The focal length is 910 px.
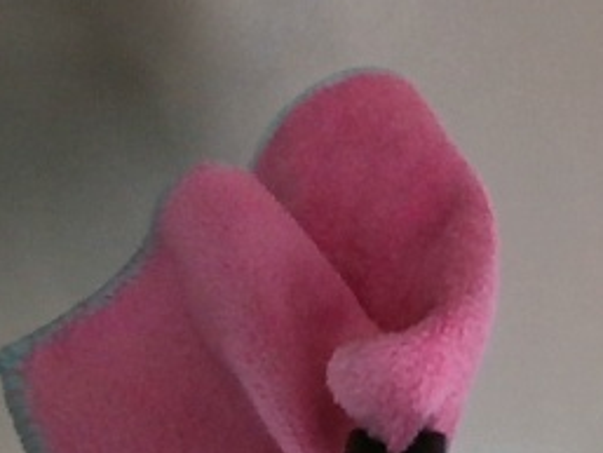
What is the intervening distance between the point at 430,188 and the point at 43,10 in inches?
9.37

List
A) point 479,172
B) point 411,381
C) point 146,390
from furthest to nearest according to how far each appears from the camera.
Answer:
point 479,172
point 146,390
point 411,381

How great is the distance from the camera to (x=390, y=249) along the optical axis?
19.0cm

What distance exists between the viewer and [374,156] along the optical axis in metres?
0.199

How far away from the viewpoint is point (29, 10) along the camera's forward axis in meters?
0.374

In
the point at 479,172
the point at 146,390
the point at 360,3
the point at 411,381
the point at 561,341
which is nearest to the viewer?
the point at 411,381

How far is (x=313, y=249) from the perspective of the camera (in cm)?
19.2

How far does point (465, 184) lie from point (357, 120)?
0.101ft

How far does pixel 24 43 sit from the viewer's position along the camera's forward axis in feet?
1.258

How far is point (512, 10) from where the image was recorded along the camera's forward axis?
44.0 centimetres

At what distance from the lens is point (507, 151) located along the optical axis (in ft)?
1.679

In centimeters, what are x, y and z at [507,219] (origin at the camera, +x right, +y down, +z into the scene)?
(12.8, -0.4, 55.6)

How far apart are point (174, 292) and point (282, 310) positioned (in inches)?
1.10

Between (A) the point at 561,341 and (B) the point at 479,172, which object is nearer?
(B) the point at 479,172

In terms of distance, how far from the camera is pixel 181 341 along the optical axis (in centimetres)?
19.5

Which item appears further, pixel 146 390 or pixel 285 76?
pixel 285 76

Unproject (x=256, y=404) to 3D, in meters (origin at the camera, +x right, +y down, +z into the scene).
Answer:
(-0.008, 0.034, 0.181)

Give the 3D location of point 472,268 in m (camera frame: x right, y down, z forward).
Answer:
(0.032, 0.008, 0.169)

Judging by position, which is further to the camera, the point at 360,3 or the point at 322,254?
the point at 360,3

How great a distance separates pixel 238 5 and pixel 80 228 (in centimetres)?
13.9

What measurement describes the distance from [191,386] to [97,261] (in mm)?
299

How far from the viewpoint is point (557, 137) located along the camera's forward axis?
1.696ft

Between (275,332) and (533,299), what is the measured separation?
479 millimetres
